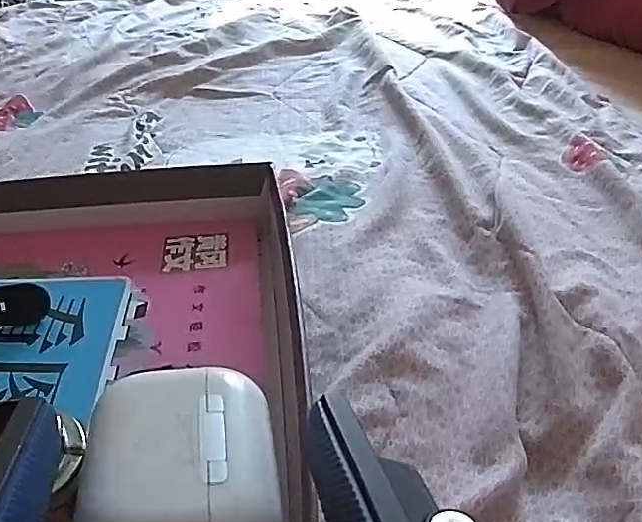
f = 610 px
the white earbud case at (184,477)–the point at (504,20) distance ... 0.771 m
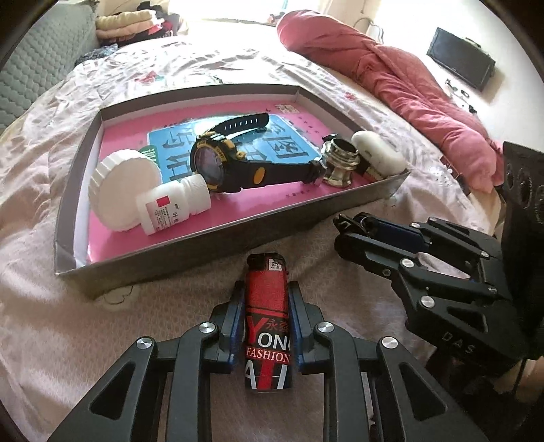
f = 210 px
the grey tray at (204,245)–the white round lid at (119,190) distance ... 0.060 m
